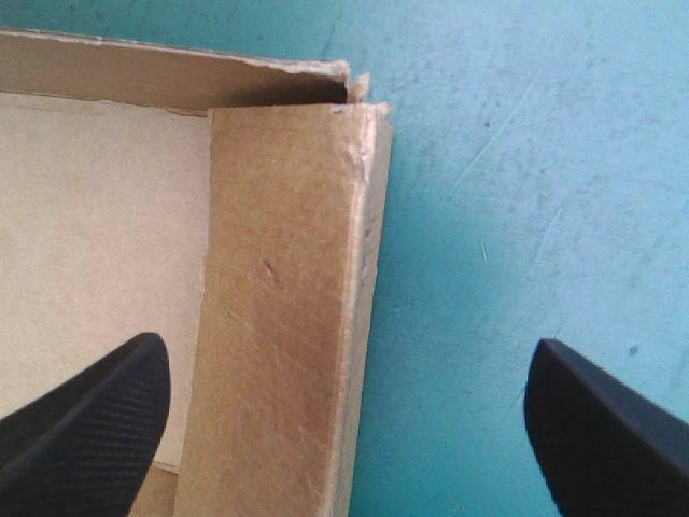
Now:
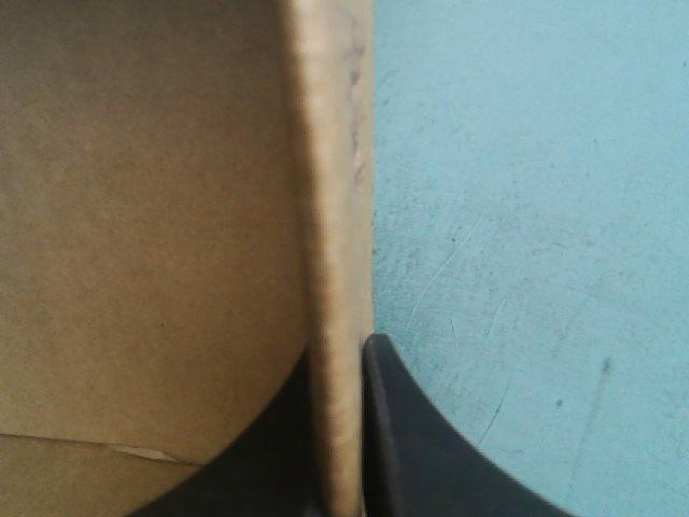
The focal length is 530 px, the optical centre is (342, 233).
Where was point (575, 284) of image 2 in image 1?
[674, 182]
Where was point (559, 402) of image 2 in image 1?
[634, 348]
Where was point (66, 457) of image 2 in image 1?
out of view
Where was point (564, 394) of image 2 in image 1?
[643, 338]
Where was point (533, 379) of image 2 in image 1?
[597, 318]
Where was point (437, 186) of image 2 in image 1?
[463, 43]
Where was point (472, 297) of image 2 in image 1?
[512, 209]
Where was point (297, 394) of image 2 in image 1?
on the gripper
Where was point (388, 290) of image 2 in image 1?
[391, 203]
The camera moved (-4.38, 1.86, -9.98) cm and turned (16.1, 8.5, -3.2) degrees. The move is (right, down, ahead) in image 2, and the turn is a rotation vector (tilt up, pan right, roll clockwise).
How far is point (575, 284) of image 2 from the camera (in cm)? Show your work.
Same point in image 1: (674, 182)
Lens distortion: small
Without the rotation = (674, 182) rotated by (-16.1, -8.5, 3.2) degrees = (575, 346)
Shift in y = 346 - 284 = 62 px
Pixels from centre = 346 - 233 = 113 px
Depth = (focal length * move down - pixels from centre * move ahead) / shift = (530 * 1.86 - 113 * (-9.98)) / 62 = (985.8 - (-1127.74)) / 62 = 2113.54 / 62 = 34.1 cm
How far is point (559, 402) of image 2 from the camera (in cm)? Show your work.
Same point in image 1: (634, 348)
Lens distortion: small
Without the rotation = (634, 348) rotated by (-16.1, -8.5, 3.2) degrees = (552, 520)
Shift in y = 520 - 402 = 118 px
Pixels from centre = 520 - 233 = 287 px
Depth = (focal length * move down - pixels from centre * move ahead) / shift = (530 * 1.86 - 287 * (-9.98)) / 118 = (985.8 - (-2864.26)) / 118 = 3850.06 / 118 = 32.6 cm
